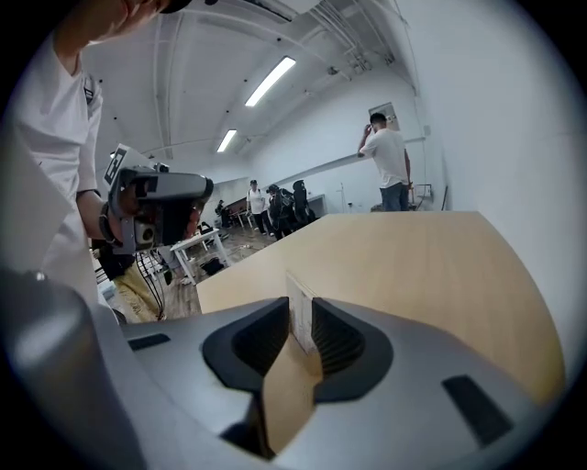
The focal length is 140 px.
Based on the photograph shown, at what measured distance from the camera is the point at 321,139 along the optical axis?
278.1 centimetres

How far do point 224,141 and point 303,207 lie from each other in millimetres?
2822

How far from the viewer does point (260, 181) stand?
5099 millimetres

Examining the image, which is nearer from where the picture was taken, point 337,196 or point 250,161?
point 337,196

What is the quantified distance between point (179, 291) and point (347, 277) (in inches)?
114.73

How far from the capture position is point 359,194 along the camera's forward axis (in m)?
2.837

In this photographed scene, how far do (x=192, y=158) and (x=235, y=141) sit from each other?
63.92 inches

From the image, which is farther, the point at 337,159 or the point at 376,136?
the point at 337,159

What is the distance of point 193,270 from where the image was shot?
2.765 meters

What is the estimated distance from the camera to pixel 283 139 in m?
3.481

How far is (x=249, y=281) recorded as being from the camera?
448mm

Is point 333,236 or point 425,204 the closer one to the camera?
point 333,236

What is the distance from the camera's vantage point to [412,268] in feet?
0.988

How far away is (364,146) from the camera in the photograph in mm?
1237

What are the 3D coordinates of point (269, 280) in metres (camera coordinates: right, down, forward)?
(-0.091, 0.160, 0.431)

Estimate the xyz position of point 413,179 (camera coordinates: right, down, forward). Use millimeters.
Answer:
(1993, -893, 1888)

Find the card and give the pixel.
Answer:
[298, 310]

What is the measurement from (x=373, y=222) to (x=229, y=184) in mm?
6216
